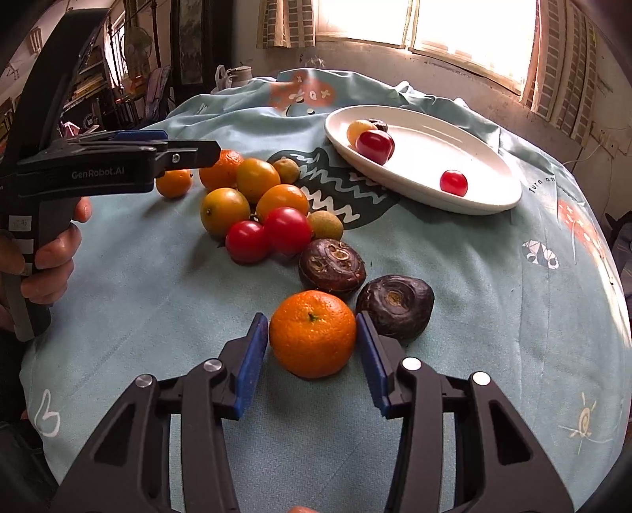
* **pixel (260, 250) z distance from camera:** 15.8 cm
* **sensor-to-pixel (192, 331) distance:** 13.2 cm
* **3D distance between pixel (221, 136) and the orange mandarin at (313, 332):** 30.3 cm
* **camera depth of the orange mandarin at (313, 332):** 10.3 cm
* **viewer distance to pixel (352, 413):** 10.6 cm
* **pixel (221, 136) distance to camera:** 29.1 cm
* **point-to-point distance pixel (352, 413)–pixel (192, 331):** 10.4 cm
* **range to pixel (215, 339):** 13.0 cm
